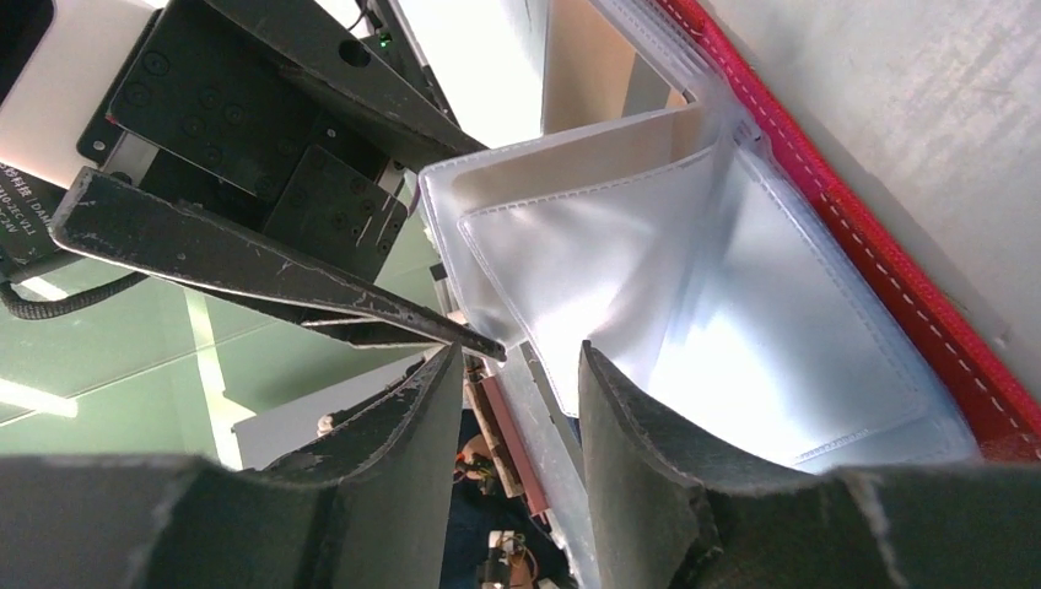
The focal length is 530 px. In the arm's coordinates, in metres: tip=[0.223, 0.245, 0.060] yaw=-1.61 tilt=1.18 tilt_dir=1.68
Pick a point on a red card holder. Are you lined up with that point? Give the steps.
Red card holder: pixel (996, 401)
Spot straight below the gripper: (679, 292)
Offset right in the image ≈ 0.062 m
Offset up in the image ≈ 0.062 m (as if seen from straight overhead; perspective puts the point's pixel below the landing spot)
Image right, in the arm's axes = (cos(yaw), sin(yaw)) = (cos(-1.61), sin(-1.61)) = (-0.039, -0.999)
Image up, in the arm's axes = (-sin(yaw), cos(yaw)) = (0.999, -0.039)
Move = offset right * image right + offset up * image up = 0.062 * (-0.039, -0.999) + 0.062 * (0.999, -0.039) = (0.060, -0.064) m
Target = tip + move = (0.223, 0.245) + (0.060, -0.064) = (0.283, 0.181) m
Distance to move = sqrt(0.060^2 + (-0.064)^2) = 0.088 m
Lined up (within 0.02 m)? 0.088 >= 0.02, so no
